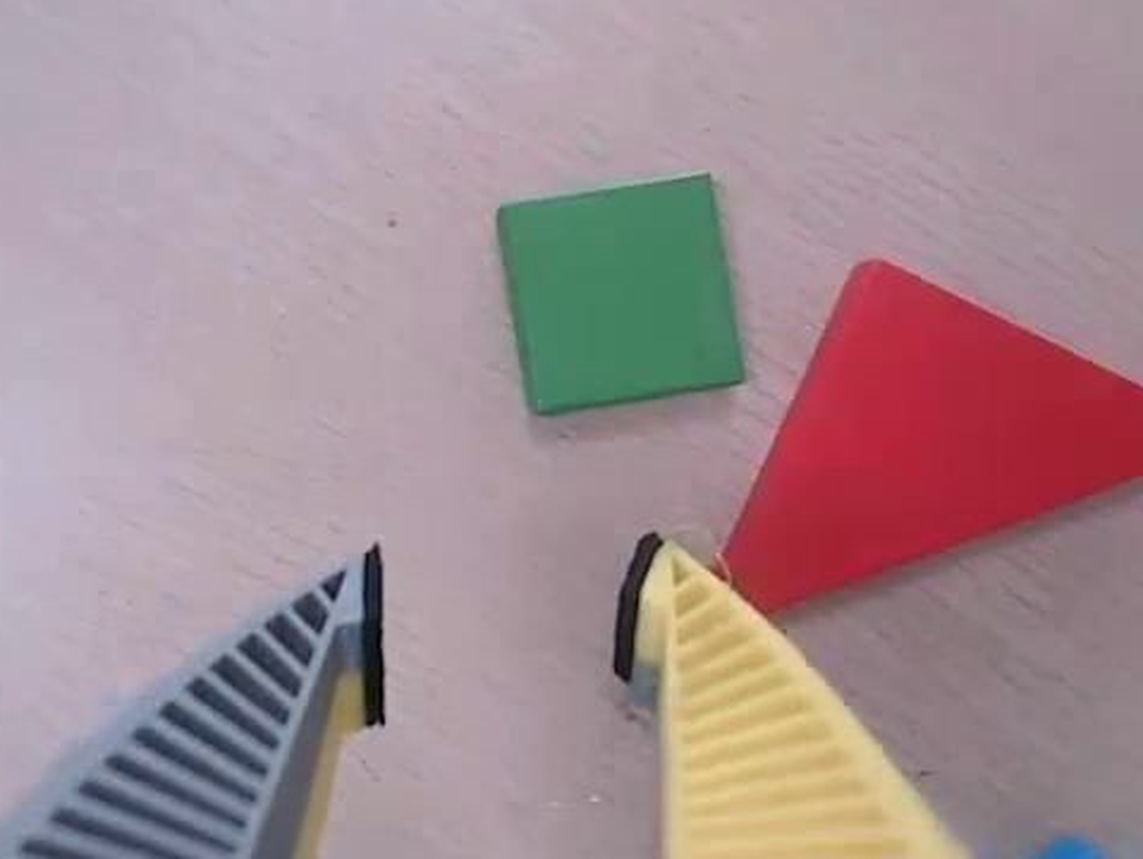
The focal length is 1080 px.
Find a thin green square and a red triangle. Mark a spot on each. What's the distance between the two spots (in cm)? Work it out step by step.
Thin green square: at (622, 295), depth ≈ 18.0 cm
Red triangle: at (940, 451), depth ≈ 18.5 cm
Difference across the image ≈ 6.0 cm
Depth difference = 18.5 - 18.0 = 0.5 cm
Total distance = √(difference across the image² + depth difference²) = √(6.0² + 0.5²) = 6.0 cm
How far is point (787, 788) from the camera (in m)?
0.093
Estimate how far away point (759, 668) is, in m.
0.109
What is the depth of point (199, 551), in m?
0.184
